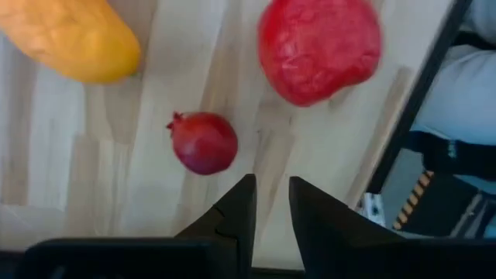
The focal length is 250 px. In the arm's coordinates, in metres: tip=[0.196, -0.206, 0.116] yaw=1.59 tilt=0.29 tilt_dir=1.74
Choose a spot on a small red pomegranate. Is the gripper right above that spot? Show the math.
Small red pomegranate: pixel (204, 136)
Spot straight below the gripper: (234, 136)
Offset right in the picture ≈ -0.021 m
Offset up in the picture ≈ 0.003 m
Picture right, in the arm's axes = (cos(yaw), sin(yaw)) = (cos(1.59), sin(1.59)) = (-0.019, 1.000)
Picture up, in the arm's axes = (-sin(yaw), cos(yaw)) = (-1.000, -0.019)
Move = offset right × picture right + offset up × picture up = -0.021 × (-0.019, 1.000) + 0.003 × (-1.000, -0.019) = (-0.003, -0.021) m
Goal = tip + move = (0.196, -0.206) + (-0.003, -0.021) = (0.193, -0.227) m
Length of the move = √((-0.003)² + (-0.021)²) = 0.021 m
Lined up (within 0.02 m)? 0.021 ≥ 0.02, so no
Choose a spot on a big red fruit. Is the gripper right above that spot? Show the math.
Big red fruit: pixel (321, 43)
Spot straight below the gripper: (234, 136)
Offset right in the picture ≈ 0.041 m
Offset up in the picture ≈ 0.061 m
Picture right, in the arm's axes = (cos(yaw), sin(yaw)) = (cos(1.59), sin(1.59)) = (-0.019, 1.000)
Picture up, in the arm's axes = (-sin(yaw), cos(yaw)) = (-1.000, -0.019)
Move = offset right × picture right + offset up × picture up = 0.041 × (-0.019, 1.000) + 0.061 × (-1.000, -0.019) = (-0.062, 0.040) m
Goal = tip + move = (0.196, -0.206) + (-0.062, 0.040) = (0.134, -0.166) m
Length of the move = √((-0.062)² + 0.040²) = 0.074 m
Lined up (within 0.02 m)? 0.074 ≥ 0.02, so no
